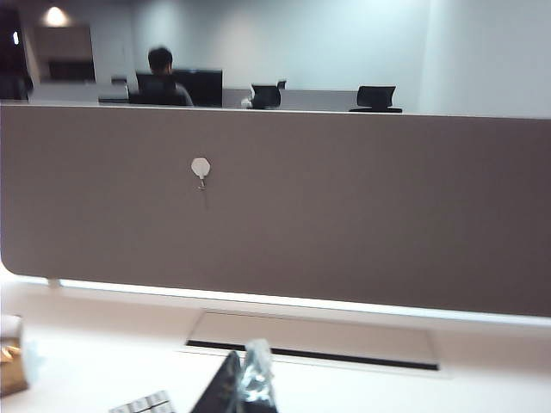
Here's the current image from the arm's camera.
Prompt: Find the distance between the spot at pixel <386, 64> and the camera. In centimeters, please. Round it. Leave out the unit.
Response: 345

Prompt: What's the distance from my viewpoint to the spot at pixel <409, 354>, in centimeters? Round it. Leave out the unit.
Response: 58

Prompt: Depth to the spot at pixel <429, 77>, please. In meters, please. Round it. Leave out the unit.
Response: 3.30

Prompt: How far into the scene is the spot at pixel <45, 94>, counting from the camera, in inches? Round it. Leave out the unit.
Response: 117

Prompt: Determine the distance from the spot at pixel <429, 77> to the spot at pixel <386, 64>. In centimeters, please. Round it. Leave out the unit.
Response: 38

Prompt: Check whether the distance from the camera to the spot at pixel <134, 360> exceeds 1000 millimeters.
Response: No.

